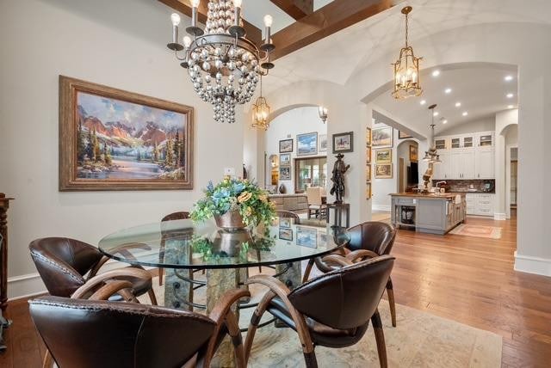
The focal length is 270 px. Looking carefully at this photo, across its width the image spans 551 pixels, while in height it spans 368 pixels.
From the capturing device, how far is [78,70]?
9.07 feet

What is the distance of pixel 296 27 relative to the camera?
374 cm

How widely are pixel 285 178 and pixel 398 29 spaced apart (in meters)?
9.45

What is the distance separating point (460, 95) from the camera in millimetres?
6977

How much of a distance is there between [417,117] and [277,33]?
230 inches

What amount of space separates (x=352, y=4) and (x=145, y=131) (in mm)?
2926

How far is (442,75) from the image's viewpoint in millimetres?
5770

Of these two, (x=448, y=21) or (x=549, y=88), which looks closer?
(x=549, y=88)

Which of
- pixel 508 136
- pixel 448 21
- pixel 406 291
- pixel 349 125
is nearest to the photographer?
pixel 406 291

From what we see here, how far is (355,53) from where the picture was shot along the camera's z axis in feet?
15.6

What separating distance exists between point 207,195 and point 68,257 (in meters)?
0.95

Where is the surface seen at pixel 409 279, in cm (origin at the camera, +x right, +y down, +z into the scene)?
(158, 113, 313)

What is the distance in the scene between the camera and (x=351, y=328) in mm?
1242

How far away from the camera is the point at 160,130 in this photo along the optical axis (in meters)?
3.38

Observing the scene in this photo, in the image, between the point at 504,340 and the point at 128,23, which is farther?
the point at 128,23

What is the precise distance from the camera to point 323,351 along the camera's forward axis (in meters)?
1.78

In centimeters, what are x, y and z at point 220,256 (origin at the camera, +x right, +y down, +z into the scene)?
(-29, 39, 142)

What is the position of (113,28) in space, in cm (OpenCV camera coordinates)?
(-184, -176, 300)

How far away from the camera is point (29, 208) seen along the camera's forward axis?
2521mm

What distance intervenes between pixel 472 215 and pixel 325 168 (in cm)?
581

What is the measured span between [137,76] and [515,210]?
41.8 feet

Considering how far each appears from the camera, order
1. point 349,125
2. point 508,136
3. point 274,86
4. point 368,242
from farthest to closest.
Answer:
point 508,136, point 274,86, point 349,125, point 368,242

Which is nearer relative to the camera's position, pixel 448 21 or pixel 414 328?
pixel 414 328
